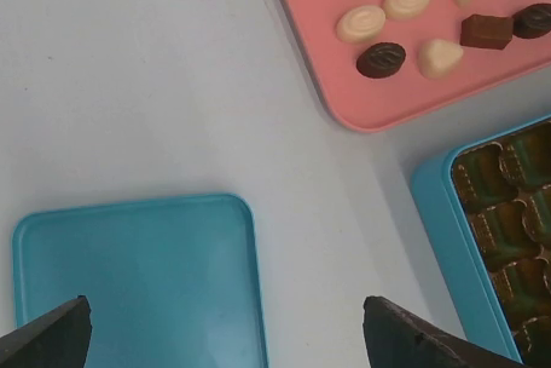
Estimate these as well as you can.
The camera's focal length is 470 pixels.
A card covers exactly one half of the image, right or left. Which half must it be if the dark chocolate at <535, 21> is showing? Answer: left
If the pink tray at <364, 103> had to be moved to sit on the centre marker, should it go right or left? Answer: left
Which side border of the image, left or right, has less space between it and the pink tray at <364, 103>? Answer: right
